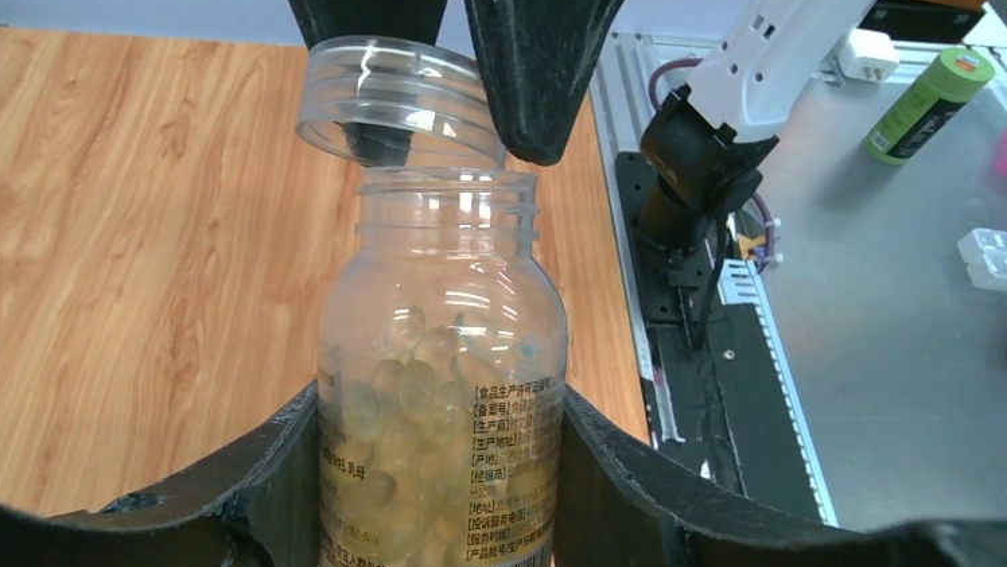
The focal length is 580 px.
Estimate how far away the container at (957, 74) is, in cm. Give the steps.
Actual size ≈ 4.9 cm
Opposite edges: (910, 87), (945, 122)
Apparent size = √((945 - 910)² + (122 - 87)²) = 49 px
Distance from the camera = focal length · actual size / apparent size = 580 · 4.9 / 49 = 58.0 cm
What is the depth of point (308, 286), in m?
0.498
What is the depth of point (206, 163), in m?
0.559
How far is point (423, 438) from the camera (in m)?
0.099
